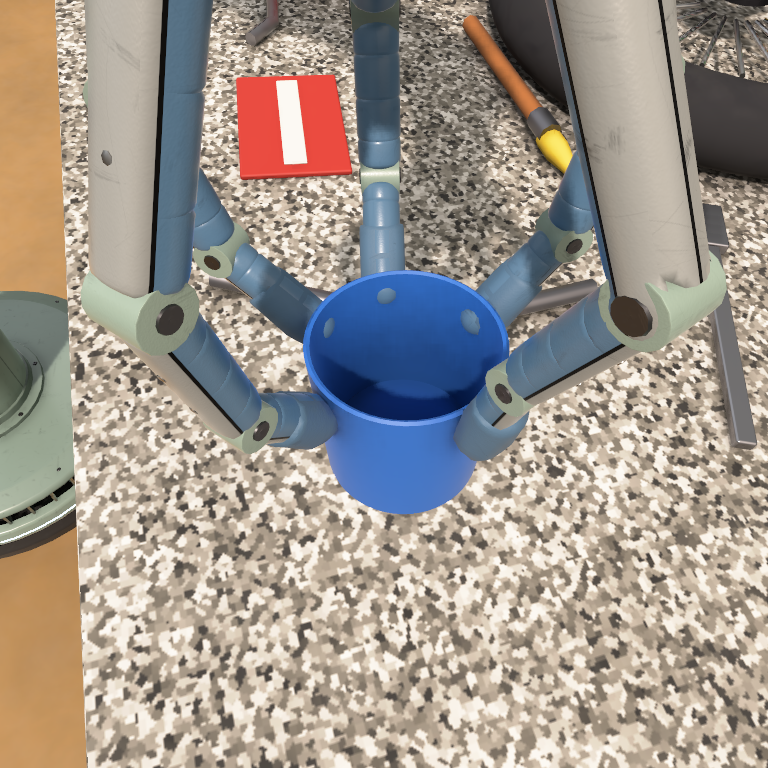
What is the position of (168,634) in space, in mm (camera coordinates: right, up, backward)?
(-104, -121, -310)

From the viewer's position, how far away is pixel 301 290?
19.8cm

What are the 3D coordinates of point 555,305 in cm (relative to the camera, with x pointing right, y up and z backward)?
(11.5, 5.3, -42.9)

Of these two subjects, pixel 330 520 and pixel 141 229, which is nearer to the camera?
pixel 141 229

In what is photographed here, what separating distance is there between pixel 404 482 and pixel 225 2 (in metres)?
0.613

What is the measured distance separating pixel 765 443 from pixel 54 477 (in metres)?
0.885

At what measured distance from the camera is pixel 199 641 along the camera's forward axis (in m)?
0.309

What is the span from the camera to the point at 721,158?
49.7 cm

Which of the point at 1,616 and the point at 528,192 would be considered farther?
the point at 1,616

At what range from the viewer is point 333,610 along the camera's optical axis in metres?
0.320

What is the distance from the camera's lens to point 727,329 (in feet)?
1.397

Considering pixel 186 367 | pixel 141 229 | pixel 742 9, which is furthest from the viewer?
pixel 742 9

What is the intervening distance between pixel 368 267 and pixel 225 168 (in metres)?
0.336

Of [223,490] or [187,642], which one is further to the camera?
[223,490]

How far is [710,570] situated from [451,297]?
0.795 feet

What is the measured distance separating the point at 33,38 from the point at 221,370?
7.758ft

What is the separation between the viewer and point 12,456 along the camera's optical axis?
0.924 metres

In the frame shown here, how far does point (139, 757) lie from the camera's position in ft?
0.924

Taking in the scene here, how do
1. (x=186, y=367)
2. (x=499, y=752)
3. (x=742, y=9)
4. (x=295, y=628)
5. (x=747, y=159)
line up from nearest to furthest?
1. (x=186, y=367)
2. (x=499, y=752)
3. (x=295, y=628)
4. (x=747, y=159)
5. (x=742, y=9)

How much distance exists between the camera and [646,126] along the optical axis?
0.278 feet

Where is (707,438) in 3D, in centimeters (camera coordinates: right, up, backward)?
(19.6, -3.3, -38.8)

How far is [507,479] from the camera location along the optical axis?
36.5 centimetres

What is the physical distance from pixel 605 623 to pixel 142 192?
0.313 meters
